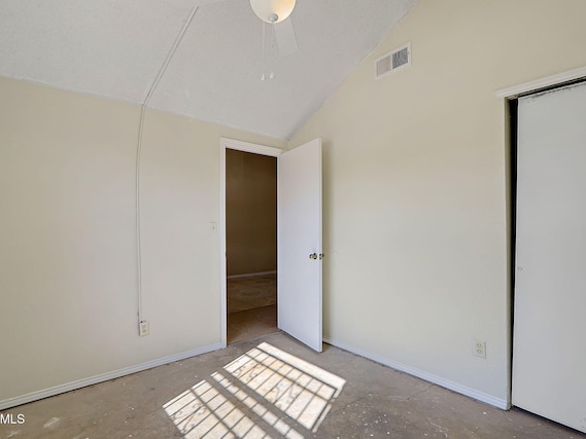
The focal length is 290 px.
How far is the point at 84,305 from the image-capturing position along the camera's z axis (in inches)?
84.0

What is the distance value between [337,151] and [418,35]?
112cm

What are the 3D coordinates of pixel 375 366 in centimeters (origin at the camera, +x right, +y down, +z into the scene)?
(71, 127, 252)

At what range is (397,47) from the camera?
243cm

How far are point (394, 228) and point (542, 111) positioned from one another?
118cm

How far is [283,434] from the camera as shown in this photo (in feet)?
5.53

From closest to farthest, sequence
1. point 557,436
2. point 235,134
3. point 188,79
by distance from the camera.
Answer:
point 557,436 < point 188,79 < point 235,134

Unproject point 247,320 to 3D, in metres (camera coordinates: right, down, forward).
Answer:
(-0.59, 1.30, 3.69)

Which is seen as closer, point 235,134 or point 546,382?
point 546,382

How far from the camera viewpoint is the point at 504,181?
1914mm

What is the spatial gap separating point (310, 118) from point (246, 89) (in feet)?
2.76

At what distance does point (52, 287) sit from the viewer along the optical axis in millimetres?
2005

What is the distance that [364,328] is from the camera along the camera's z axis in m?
2.71

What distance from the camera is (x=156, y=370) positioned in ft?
7.89

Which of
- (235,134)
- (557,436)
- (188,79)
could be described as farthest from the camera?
(235,134)

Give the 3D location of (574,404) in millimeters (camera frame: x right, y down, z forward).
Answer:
(1616, 1069, 1726)

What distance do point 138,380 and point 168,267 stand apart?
0.91 meters

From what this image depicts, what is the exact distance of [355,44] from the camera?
2504mm

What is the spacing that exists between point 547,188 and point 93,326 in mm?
3256

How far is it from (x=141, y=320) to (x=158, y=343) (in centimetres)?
28

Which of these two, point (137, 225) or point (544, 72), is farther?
point (137, 225)

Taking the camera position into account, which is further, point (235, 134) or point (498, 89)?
point (235, 134)

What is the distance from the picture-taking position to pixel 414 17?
7.63 ft
